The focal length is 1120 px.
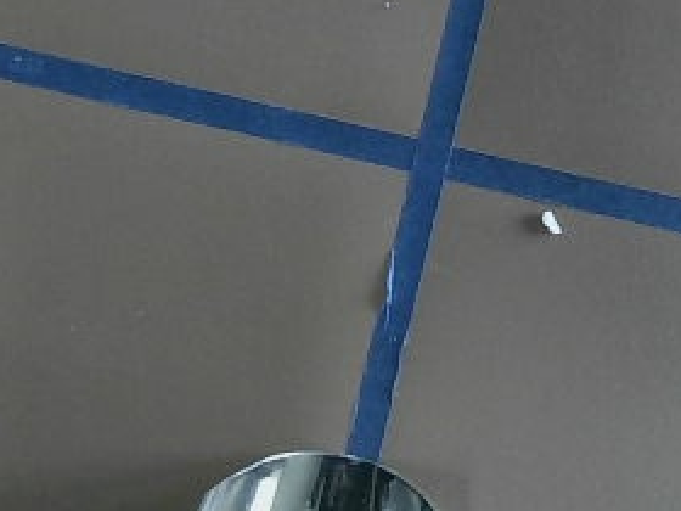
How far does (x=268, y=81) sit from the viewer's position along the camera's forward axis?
33.2cm

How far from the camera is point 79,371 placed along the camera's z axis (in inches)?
13.09

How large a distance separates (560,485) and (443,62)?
128 millimetres

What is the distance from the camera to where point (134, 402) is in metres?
0.33

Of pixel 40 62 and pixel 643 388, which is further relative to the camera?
pixel 40 62

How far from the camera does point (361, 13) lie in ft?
1.09

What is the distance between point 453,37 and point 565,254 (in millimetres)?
71

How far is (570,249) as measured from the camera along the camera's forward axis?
0.32 metres

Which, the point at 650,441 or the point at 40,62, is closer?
the point at 650,441

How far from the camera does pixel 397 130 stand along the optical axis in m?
0.33

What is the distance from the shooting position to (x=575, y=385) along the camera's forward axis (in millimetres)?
320

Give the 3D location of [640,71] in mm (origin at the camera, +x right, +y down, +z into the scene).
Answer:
(88, -54, 323)

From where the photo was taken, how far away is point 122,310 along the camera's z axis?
1.090 feet

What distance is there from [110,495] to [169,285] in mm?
62

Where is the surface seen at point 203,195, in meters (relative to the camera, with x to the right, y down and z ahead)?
(-0.039, -0.017, 0.332)

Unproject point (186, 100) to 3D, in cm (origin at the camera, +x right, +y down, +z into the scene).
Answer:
(-4.4, -4.5, 33.4)

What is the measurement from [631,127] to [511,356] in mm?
75

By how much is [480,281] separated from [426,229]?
0.02m

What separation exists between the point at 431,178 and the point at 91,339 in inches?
4.27

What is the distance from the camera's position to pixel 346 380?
1.068 feet
